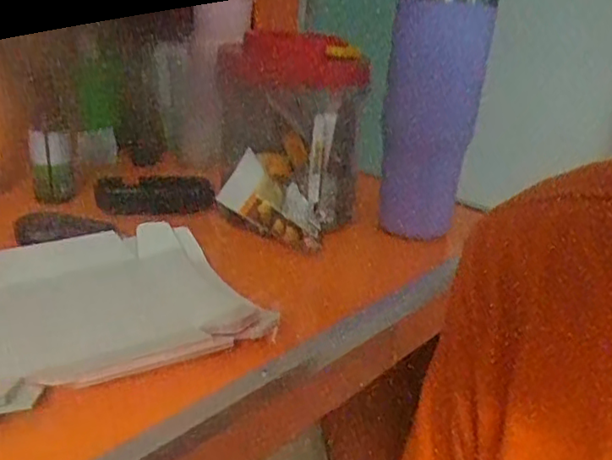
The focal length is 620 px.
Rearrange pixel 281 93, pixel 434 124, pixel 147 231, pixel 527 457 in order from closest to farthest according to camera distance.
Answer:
pixel 527 457, pixel 147 231, pixel 281 93, pixel 434 124

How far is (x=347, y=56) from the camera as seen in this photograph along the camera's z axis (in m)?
0.506

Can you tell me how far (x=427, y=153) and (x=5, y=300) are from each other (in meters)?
0.407

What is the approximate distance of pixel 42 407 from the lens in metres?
0.326

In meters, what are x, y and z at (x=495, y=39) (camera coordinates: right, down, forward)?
(0.166, -0.167, 0.542)

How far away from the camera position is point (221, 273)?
508 mm

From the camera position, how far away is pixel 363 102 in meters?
0.554

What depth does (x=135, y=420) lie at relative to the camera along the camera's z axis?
0.366 metres

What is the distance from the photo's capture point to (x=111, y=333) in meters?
0.502

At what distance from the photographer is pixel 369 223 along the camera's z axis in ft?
2.006

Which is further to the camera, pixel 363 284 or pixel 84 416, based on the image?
pixel 363 284

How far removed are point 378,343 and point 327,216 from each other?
0.158 meters

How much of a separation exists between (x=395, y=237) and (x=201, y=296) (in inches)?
8.56

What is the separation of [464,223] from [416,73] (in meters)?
0.153

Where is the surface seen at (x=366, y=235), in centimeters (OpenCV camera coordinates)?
(6.0, 0.5, 61.4)

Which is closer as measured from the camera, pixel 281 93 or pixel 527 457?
pixel 527 457

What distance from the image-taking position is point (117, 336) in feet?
1.661

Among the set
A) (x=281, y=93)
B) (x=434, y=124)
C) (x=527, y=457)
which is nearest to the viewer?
(x=527, y=457)

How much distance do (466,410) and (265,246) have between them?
0.261m

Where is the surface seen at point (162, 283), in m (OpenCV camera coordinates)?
(-0.116, 0.043, 0.501)

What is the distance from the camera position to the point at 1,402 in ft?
1.046

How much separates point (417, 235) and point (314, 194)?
0.511 feet

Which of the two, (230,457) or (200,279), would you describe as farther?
(200,279)
